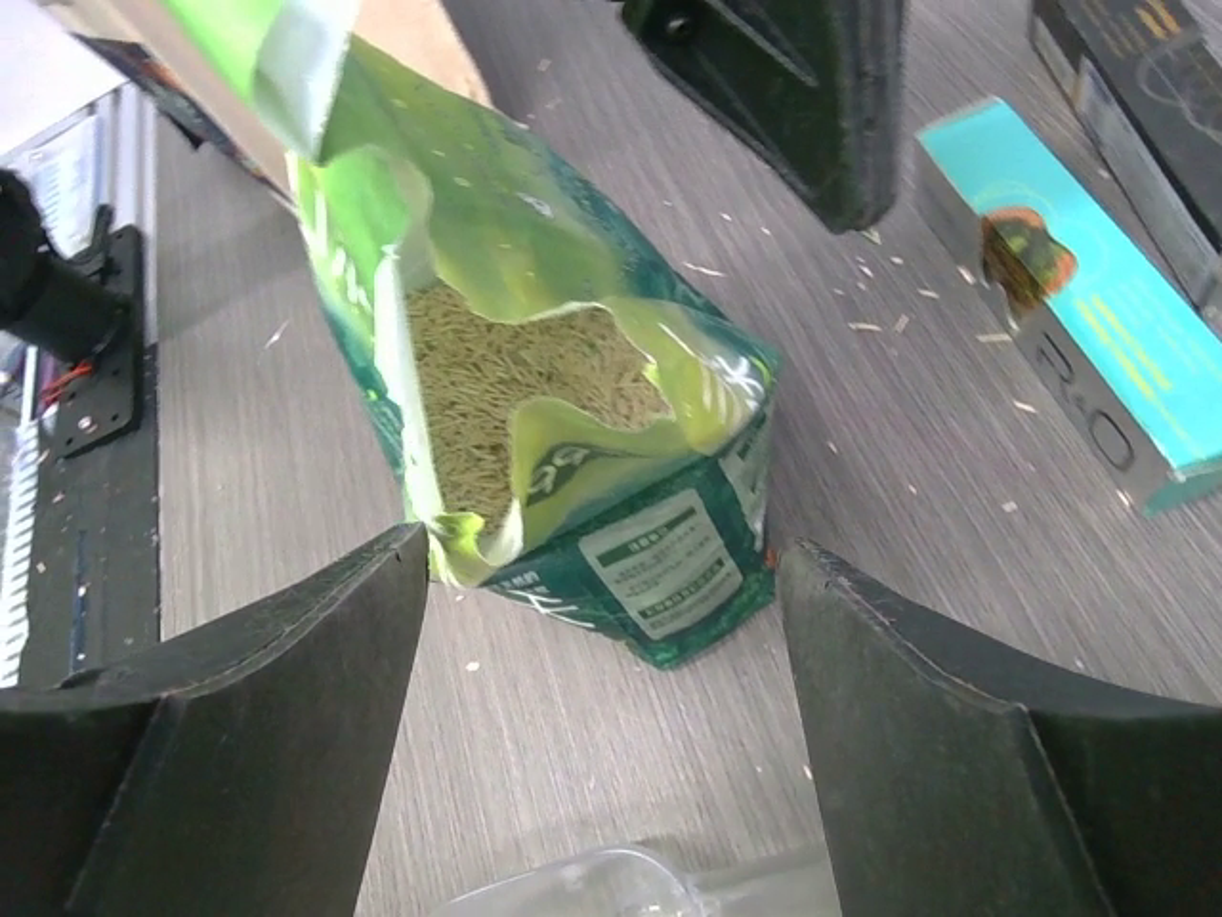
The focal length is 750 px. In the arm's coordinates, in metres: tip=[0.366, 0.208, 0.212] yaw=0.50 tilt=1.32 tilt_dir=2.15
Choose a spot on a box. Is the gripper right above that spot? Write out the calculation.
Box: at (1117, 344)
Going straight down, the gripper lands at: (737, 683)
Gap right in the picture ≈ 0.157 m
Gap up in the picture ≈ 0.109 m
Picture right, in the arm's axes = (cos(yaw), sin(yaw)) = (cos(0.50), sin(0.50)) = (0.878, 0.479)
Picture up, in the arm's axes = (-sin(yaw), cos(yaw)) = (-0.479, 0.878)
Move = gap right · picture right + gap up · picture up = 0.157 · (0.878, 0.479) + 0.109 · (-0.479, 0.878) = (0.086, 0.171) m
Target = tip + move = (0.366, 0.208) + (0.086, 0.171) = (0.452, 0.379) m
Length of the move = √(0.086² + 0.171²) = 0.191 m
Lined up (within 0.02 m)? 0.191 ≥ 0.02, so no
